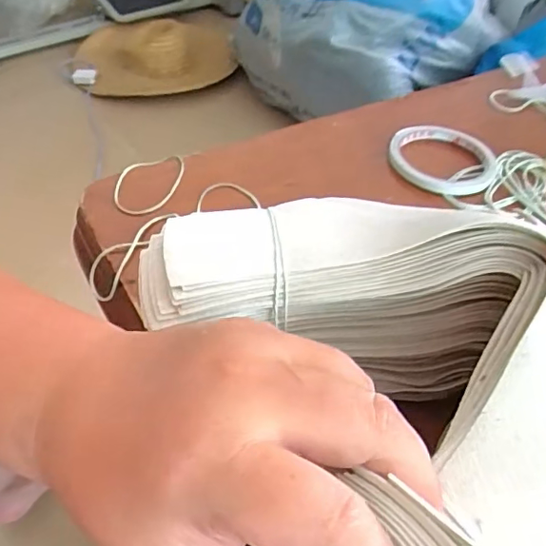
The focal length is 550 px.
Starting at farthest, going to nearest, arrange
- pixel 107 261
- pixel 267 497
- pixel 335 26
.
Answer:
pixel 335 26 > pixel 107 261 > pixel 267 497

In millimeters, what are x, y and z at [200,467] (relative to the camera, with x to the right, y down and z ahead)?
(-19, 50, 141)

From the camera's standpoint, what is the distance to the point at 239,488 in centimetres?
13.8

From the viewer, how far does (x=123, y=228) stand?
0.401m

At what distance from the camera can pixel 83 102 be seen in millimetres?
1324

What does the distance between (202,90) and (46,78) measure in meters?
0.387

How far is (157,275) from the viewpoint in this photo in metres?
0.260

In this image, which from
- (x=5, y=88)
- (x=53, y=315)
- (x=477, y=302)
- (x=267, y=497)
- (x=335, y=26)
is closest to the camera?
(x=267, y=497)

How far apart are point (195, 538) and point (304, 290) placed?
0.422 ft

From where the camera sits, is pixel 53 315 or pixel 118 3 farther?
pixel 118 3

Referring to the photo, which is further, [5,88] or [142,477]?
[5,88]

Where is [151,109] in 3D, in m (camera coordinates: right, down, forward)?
(-0.291, -0.391, 1.318)

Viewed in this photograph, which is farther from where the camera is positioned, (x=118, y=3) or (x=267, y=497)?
(x=118, y=3)

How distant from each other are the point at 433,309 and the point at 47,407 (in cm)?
18.3

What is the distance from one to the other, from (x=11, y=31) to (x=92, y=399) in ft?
5.405

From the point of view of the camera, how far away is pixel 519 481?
0.190 metres

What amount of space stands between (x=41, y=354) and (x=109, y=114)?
48.60 inches

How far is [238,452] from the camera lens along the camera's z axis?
0.141 meters

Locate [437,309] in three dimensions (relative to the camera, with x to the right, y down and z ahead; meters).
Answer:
(0.082, 0.018, 0.276)

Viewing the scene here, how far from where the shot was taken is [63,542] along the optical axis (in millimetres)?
645

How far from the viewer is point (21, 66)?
136.4 centimetres

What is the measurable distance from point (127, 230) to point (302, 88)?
885 mm

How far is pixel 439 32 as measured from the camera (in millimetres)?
1076
